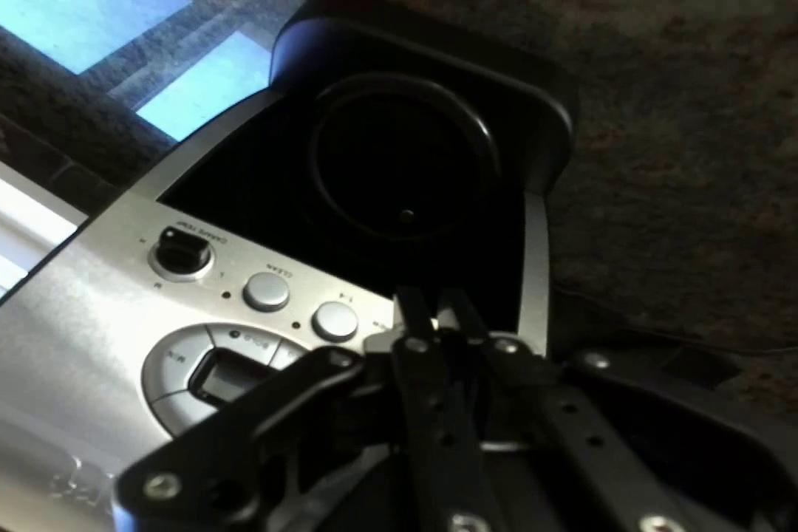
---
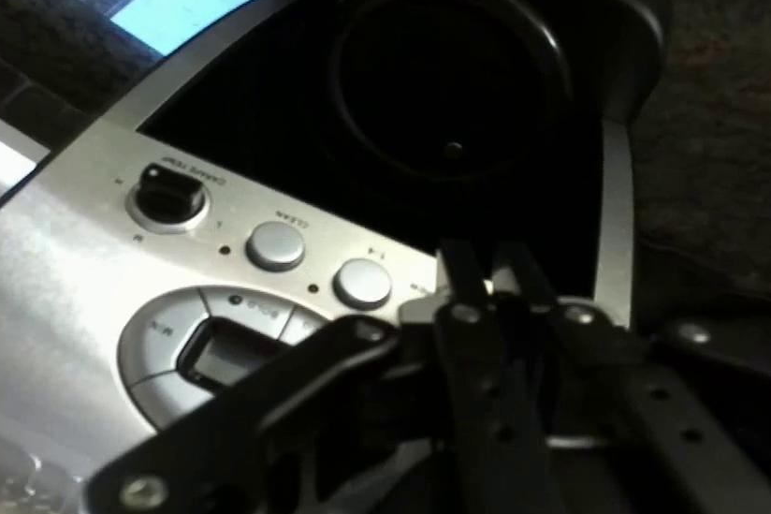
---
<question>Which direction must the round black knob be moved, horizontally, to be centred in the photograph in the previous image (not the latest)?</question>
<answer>right</answer>
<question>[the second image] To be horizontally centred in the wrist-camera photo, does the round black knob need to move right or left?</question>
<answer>right</answer>
